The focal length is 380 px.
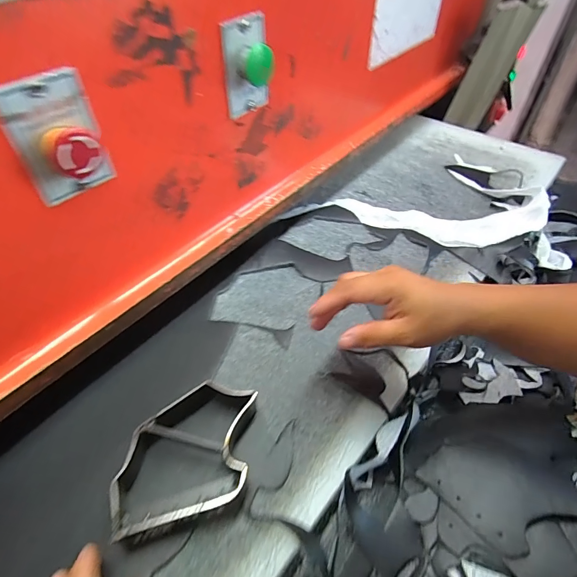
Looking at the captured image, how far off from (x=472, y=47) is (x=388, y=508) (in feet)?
3.127

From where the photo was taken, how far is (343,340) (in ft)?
1.119

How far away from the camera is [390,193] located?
2.202 feet

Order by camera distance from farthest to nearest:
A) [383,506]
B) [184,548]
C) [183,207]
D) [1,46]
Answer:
[183,207] > [383,506] > [184,548] > [1,46]

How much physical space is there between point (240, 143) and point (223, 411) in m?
0.306

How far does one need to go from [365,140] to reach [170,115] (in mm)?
402

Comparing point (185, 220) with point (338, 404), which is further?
point (185, 220)

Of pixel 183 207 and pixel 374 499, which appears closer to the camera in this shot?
pixel 374 499

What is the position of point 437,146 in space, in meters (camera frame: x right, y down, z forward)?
(0.304, -0.289, 0.786)

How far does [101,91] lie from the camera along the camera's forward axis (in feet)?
0.998

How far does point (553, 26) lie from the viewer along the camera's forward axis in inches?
60.35

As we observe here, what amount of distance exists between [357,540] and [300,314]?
244 millimetres

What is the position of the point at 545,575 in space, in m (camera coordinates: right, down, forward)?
(0.210, 0.235, 0.315)

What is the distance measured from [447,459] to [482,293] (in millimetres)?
174

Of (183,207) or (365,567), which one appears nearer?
(365,567)

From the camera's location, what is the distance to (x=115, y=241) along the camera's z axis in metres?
0.380

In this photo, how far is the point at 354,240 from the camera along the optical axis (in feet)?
1.913

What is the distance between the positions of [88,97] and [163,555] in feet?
1.218

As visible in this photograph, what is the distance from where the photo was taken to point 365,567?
0.336 meters

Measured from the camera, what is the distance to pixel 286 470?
36.0 centimetres

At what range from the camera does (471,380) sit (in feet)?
1.446

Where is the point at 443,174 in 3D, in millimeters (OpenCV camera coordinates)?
(285, -211, 710)

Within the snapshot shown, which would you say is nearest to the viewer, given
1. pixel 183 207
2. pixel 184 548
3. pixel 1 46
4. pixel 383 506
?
pixel 1 46
